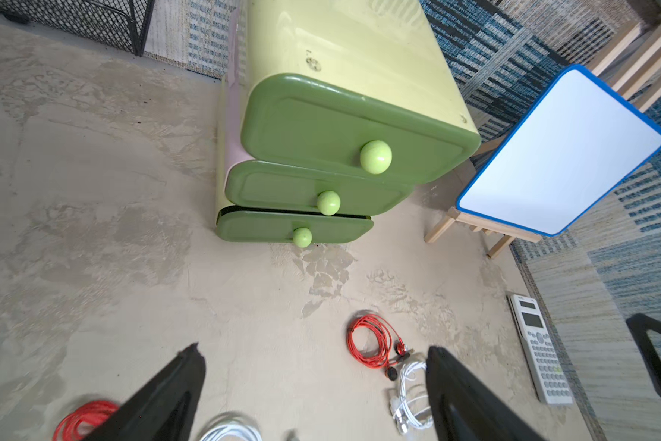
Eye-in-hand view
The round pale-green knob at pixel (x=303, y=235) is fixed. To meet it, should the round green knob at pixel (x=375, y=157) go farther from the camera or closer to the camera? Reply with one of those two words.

Farther.

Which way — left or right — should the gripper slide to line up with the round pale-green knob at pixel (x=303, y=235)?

Left.

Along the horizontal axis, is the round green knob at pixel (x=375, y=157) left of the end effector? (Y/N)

N.

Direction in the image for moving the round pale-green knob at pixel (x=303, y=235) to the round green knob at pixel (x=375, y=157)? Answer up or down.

Up.

